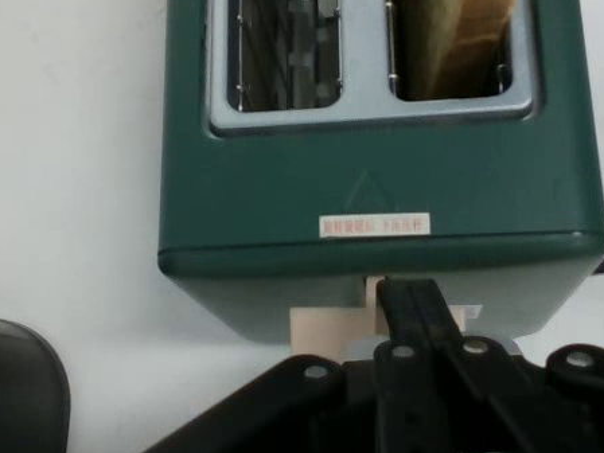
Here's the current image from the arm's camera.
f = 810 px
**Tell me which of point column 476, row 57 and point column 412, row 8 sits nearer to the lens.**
point column 476, row 57

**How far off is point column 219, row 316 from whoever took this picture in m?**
0.299 m

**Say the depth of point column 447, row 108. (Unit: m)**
0.230 m

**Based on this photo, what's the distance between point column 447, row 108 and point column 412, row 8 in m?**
0.076 m

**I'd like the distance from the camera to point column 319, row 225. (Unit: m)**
0.225 m

